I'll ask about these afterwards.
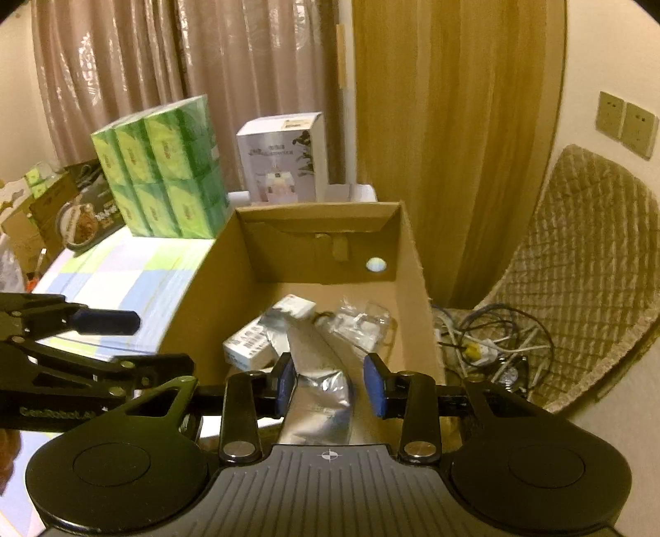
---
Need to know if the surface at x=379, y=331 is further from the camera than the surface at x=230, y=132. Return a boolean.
False
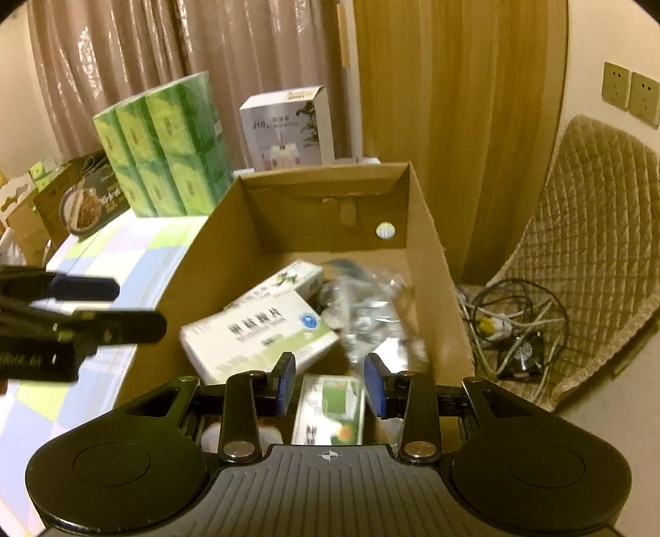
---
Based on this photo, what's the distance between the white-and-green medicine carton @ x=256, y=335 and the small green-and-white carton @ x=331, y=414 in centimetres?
9
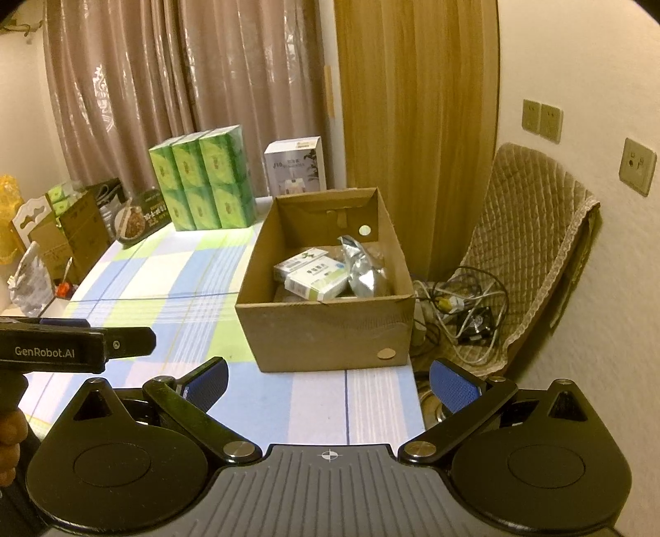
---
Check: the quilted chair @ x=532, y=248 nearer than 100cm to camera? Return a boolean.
True
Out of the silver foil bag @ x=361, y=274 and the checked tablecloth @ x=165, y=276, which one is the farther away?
checked tablecloth
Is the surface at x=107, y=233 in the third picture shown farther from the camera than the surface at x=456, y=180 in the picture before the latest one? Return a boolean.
True
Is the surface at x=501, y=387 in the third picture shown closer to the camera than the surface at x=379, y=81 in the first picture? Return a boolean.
True
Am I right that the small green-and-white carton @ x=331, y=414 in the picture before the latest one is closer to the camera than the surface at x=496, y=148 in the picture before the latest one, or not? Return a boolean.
True
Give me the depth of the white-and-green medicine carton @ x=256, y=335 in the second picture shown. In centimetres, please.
24
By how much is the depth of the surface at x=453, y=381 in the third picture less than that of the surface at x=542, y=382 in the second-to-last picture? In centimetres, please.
41
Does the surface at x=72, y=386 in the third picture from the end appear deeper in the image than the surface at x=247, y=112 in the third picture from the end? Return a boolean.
False
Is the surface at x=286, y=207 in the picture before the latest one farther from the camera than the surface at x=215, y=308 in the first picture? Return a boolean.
True
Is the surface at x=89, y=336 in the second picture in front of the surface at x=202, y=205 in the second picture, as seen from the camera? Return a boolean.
True
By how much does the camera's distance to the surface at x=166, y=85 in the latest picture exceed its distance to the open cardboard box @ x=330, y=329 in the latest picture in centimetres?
87
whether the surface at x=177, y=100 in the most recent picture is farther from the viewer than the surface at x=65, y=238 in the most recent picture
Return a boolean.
True
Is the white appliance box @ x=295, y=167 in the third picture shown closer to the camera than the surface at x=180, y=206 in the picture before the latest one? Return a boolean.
False
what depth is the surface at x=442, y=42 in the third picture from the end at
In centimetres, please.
44
